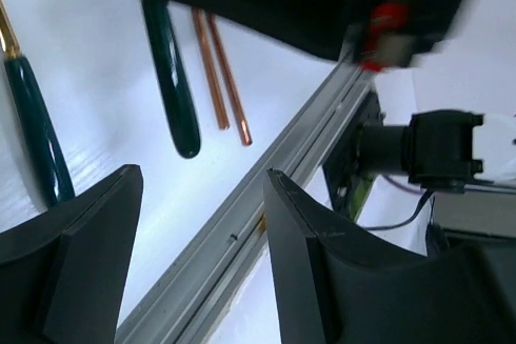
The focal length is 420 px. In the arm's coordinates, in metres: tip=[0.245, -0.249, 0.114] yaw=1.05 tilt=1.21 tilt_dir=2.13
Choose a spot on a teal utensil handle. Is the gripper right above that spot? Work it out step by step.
Teal utensil handle: pixel (51, 170)
Spot straight below the gripper: (60, 172)
Gap right in the image ≈ -0.005 m
Gap up in the image ≈ 0.001 m
Image right, in the arm's axes = (cos(yaw), sin(yaw)) = (cos(1.05), sin(1.05)) = (0.498, 0.867)
Image up, in the arm's axes = (-sin(yaw), cos(yaw)) = (-0.867, 0.498)
Move = gap right × image right + gap up × image up = -0.005 × (0.498, 0.867) + 0.001 × (-0.867, 0.498) = (-0.003, -0.004) m
New position = tip + move = (0.245, -0.249) + (-0.003, -0.004) = (0.242, -0.253) m
Length of the move = √((-0.003)² + (-0.004)²) = 0.005 m
Lined up (within 0.02 m)? 0.005 < 0.02, so yes
